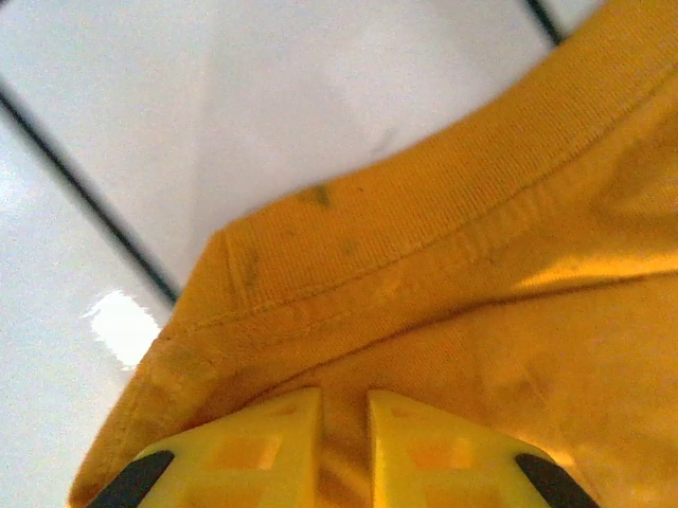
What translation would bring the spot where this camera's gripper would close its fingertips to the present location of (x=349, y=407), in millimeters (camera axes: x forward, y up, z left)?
(2, 0, -1)

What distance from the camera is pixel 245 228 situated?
9.0 centimetres

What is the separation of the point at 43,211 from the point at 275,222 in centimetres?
4.9

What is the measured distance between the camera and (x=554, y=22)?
0.290 ft

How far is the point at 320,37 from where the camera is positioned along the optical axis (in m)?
0.086

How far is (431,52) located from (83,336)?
0.320ft

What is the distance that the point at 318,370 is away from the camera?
96 millimetres

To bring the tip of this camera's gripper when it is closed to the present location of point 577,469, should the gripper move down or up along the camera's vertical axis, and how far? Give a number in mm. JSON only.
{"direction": "down", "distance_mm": 21}

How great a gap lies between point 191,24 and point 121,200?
3.9 cm

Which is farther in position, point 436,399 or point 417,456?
point 436,399

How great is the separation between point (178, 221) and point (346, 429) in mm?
60

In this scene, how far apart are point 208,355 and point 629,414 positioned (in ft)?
0.347

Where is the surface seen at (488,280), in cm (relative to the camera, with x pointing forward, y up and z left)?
(9.5, -0.6, -3.5)

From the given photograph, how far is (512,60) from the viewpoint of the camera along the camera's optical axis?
3.52 inches

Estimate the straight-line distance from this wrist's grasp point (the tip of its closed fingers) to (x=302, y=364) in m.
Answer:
0.013

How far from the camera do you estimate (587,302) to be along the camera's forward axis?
0.339 ft

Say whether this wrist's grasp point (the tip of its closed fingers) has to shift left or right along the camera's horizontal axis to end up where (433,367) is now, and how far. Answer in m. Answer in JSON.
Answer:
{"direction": "right", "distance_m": 0.021}

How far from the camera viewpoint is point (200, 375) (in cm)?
8.8

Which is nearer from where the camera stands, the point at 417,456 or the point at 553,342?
the point at 417,456

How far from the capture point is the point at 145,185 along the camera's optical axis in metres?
0.088

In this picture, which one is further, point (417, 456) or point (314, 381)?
point (314, 381)

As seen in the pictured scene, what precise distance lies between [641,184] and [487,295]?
0.044 m

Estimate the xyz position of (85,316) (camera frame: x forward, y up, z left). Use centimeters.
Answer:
(9.1, -1.3, 5.5)

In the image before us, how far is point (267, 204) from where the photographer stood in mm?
90

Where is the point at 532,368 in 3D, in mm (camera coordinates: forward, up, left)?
(102, -28, -48)
